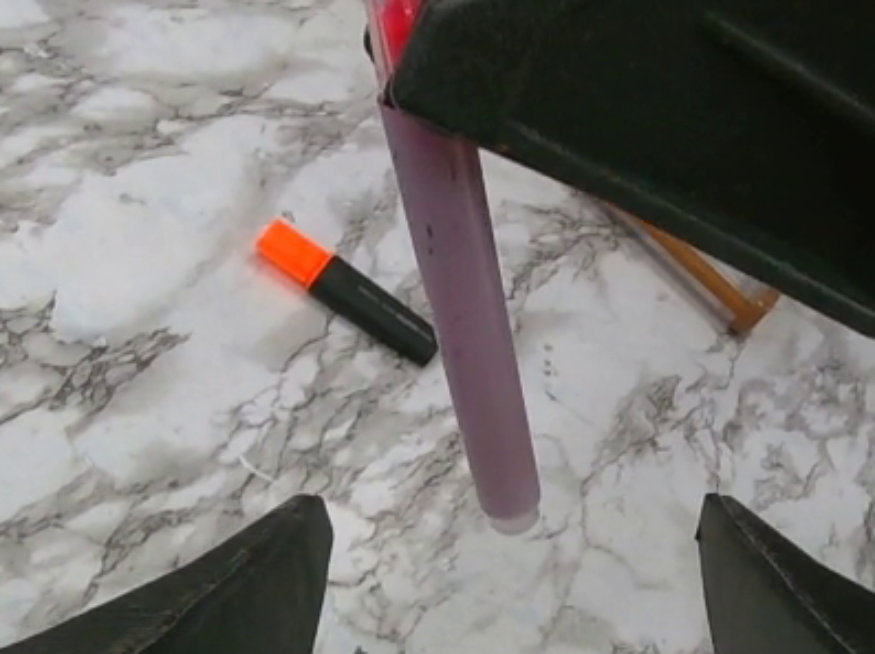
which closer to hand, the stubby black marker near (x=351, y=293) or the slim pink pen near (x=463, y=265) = the slim pink pen
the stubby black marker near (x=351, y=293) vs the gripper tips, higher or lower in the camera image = higher
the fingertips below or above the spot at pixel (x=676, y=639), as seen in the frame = above
